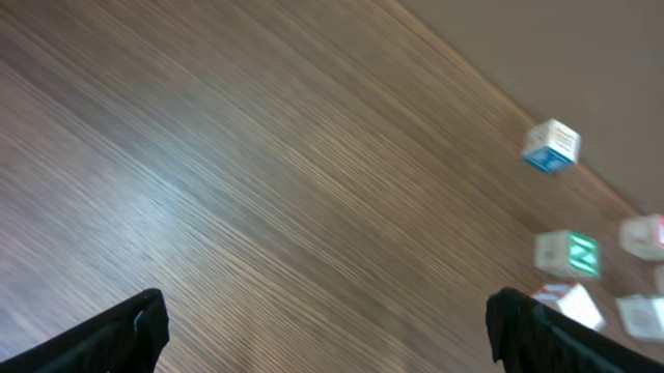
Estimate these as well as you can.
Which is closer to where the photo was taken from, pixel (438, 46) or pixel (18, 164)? pixel (18, 164)
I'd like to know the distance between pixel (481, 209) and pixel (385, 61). 154 millimetres
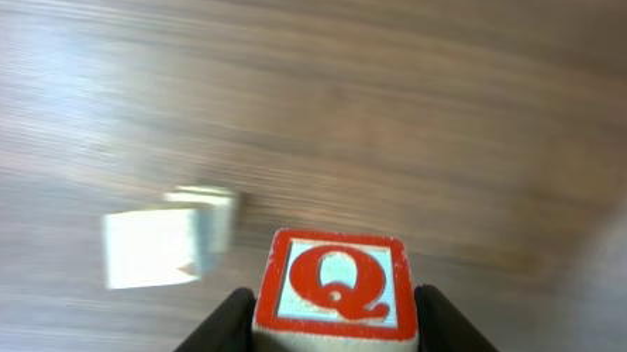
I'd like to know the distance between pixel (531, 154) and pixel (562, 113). 39 millimetres
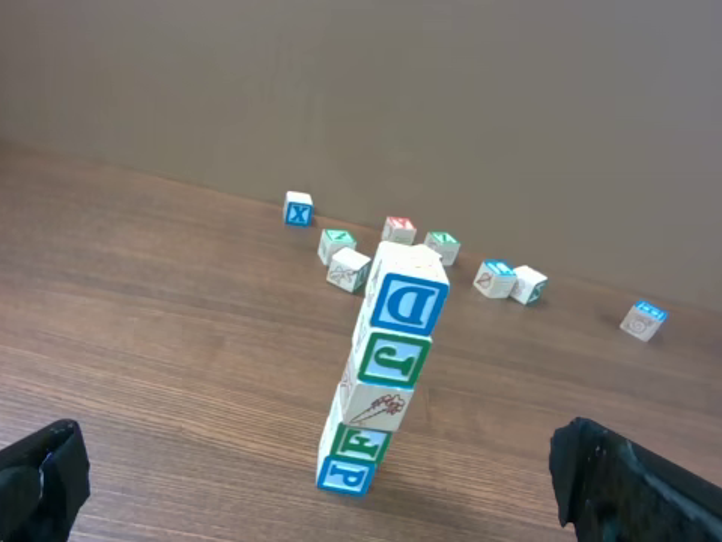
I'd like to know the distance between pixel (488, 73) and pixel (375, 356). 424 millimetres
